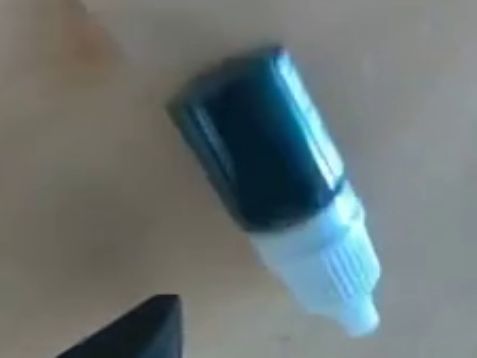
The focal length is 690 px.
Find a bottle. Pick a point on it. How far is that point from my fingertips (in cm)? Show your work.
Where the fingertips would meet: at (356, 335), depth ≈ 10.9 cm
Bottle: at (244, 115), depth ≈ 9.8 cm
Forward = object depth - fingertip depth = 9.8 - 10.9 = -1.1 cm
Right of the fingertips ≈ -1.7 cm
Down from the fingertips ≈ -3.3 cm
Distance = sqrt(forward^2 + right^2 + down^2) = sqrt((-1.1)^2 + (-1.7)^2 + (-3.3)^2) = 3.9 cm
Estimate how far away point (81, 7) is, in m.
0.102
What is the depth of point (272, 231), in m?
0.103
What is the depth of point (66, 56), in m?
0.103
